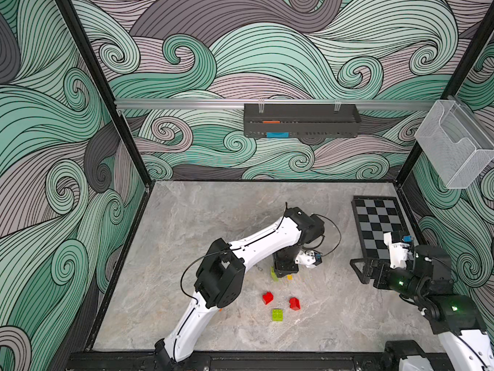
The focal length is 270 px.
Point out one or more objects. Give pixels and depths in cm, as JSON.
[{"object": "red brick", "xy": [295, 304], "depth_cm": 84.2}, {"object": "checkerboard mat", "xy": [375, 216], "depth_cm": 106.0}]
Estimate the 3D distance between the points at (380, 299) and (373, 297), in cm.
2.3
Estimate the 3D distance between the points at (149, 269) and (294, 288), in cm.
51.7
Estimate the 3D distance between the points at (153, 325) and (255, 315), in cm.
31.9
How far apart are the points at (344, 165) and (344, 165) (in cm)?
0.7
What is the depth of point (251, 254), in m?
0.561
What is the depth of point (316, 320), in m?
0.843
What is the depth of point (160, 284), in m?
0.914
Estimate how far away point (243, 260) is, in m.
0.543
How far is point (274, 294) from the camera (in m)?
0.896
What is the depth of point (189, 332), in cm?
60.1
